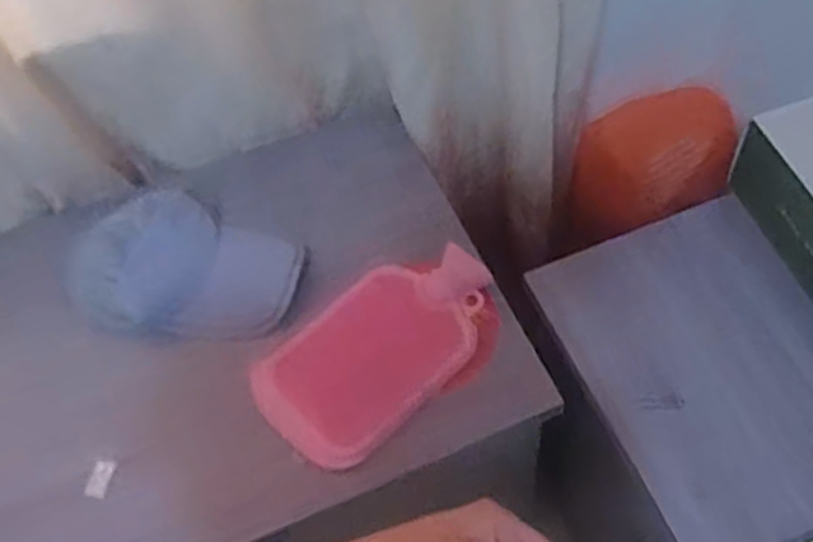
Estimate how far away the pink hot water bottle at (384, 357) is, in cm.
88.4
